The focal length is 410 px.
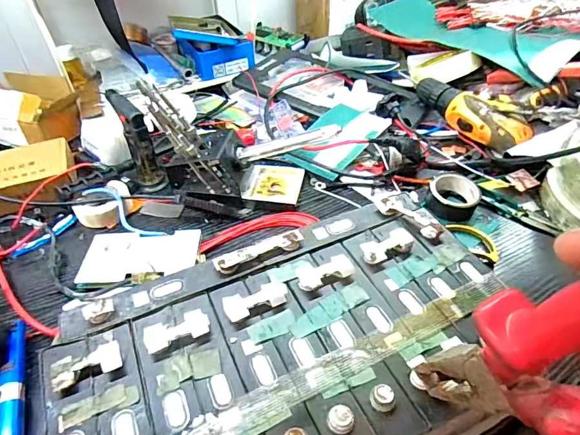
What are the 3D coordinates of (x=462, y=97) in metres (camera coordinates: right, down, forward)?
(0.246, -0.172, 0.591)

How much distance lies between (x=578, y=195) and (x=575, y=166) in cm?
3.2

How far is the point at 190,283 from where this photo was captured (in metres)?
0.311

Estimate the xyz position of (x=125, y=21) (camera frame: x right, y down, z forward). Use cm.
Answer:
(-28.7, -34.2, 72.2)

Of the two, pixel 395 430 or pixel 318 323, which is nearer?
pixel 395 430

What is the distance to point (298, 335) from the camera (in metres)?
0.278

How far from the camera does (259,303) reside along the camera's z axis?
11.53 inches

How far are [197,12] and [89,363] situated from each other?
28.45 inches

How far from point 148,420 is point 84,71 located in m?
0.616

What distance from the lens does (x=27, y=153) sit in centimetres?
53.8

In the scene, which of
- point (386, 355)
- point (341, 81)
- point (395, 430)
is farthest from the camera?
point (341, 81)

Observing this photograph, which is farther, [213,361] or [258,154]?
[258,154]

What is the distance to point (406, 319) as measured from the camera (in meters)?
0.283

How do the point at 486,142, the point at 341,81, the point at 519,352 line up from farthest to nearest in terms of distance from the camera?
1. the point at 341,81
2. the point at 486,142
3. the point at 519,352

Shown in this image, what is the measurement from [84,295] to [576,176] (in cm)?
54.1

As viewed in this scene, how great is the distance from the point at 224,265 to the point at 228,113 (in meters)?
0.410

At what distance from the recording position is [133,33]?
0.720 m

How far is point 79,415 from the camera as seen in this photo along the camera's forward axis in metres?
0.240

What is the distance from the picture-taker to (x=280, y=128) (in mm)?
589

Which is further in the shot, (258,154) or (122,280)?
(258,154)

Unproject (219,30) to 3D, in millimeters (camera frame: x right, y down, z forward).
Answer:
(-130, -347, 764)

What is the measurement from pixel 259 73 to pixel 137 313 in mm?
522

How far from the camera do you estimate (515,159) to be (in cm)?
50.7
